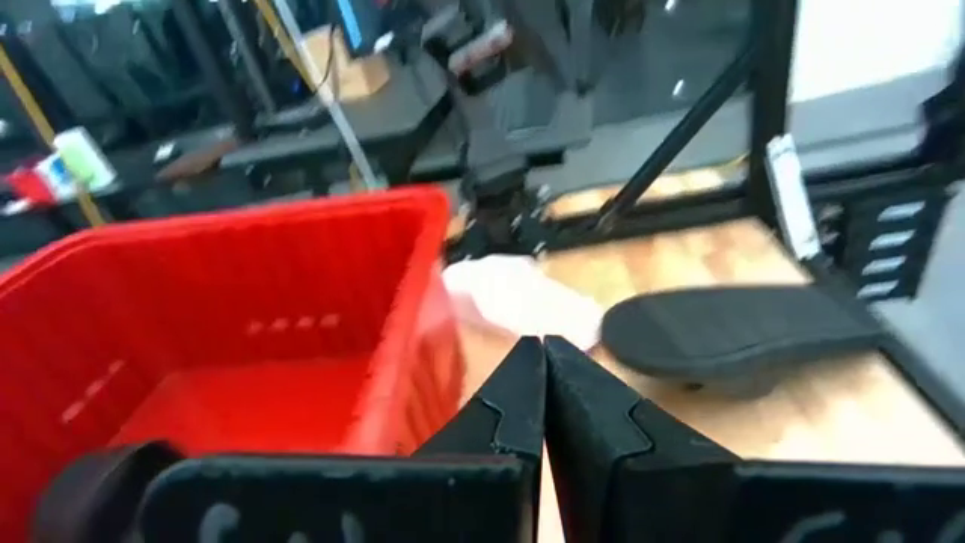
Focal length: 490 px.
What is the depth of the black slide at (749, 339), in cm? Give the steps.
Physical size: about 24.7 cm
Edges: (603, 343), (878, 337)
Size in the image = sqrt((878 - 603)^2 + (343 - 337)^2) = 275 px
Depth = focal length * physical size / size in the image = 490 * 24.7 / 275 = 44.0 cm
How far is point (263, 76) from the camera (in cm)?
324.3
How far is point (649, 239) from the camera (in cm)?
69.8
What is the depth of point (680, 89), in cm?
345.1
